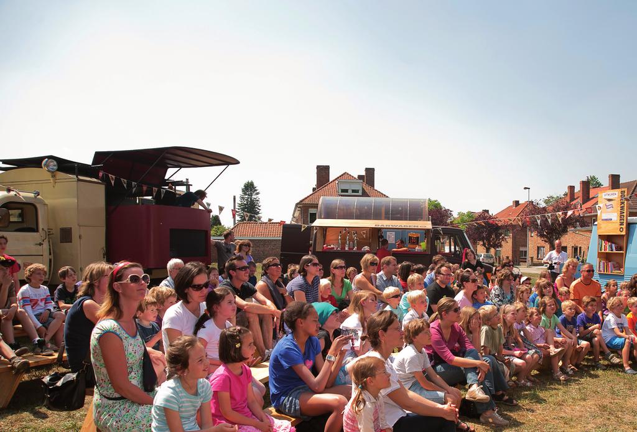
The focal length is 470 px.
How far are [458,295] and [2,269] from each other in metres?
6.43

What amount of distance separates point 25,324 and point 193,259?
5.58 m

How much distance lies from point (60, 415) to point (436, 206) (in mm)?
75484

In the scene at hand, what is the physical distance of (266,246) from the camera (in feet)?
130

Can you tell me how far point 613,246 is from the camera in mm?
12711

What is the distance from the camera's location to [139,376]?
313 centimetres

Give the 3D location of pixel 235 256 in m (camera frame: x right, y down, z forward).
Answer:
(-1.01, 0.49, 5.70)

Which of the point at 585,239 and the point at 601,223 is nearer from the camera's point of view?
the point at 601,223

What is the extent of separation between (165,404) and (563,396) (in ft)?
16.8

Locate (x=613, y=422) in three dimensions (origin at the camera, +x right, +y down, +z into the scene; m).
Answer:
(3.17, 2.21, 5.03)

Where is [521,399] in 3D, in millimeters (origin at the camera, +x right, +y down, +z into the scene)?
(2474, 2239, 5707)

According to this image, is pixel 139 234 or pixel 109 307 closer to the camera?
pixel 109 307

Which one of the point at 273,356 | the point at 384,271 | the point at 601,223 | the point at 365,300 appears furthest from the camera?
the point at 601,223

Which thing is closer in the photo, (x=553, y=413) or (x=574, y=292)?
(x=553, y=413)

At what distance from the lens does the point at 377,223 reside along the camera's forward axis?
47.9 feet

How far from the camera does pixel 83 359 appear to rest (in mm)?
3766

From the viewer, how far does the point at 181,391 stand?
2.93 m

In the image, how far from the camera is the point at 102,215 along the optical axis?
10.1 meters

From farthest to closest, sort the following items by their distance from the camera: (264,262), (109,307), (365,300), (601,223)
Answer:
(601,223) → (264,262) → (365,300) → (109,307)

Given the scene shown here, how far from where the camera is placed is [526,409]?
210 inches

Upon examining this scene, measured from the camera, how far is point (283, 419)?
3855mm

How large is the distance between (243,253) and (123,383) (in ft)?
18.9

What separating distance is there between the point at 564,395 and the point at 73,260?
8875 mm
